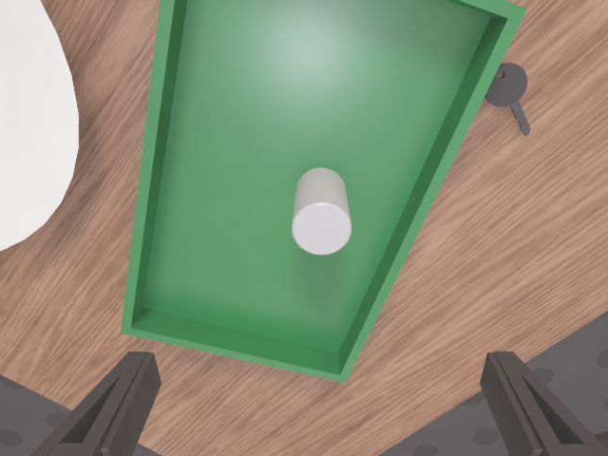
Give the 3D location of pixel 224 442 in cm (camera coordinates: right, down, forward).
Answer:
(-7.4, 20.2, 40.2)

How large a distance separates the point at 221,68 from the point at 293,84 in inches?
1.61

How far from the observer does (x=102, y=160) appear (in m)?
0.272

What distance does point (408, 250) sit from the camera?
267mm

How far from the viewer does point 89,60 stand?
0.800ft

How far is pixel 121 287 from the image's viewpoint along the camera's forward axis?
319 mm

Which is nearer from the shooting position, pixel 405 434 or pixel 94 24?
pixel 94 24

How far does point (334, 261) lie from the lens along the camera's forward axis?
0.984ft

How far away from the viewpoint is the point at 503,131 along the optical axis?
25.6 cm

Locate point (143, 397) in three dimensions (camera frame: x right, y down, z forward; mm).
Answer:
(-39, 42, 106)

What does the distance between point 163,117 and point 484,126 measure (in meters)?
0.189

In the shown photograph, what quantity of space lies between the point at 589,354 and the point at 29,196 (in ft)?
1.404

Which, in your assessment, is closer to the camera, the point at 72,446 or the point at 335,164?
the point at 72,446

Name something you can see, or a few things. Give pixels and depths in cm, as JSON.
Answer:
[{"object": "cylinder", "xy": [321, 212], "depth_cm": 22.2}, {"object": "tray", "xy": [275, 125], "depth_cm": 25.5}, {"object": "key", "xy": [509, 91], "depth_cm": 24.2}]

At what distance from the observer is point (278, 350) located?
32.5 centimetres

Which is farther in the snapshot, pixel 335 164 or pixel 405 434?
pixel 405 434

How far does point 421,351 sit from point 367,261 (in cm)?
10.2

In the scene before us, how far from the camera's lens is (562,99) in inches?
9.67
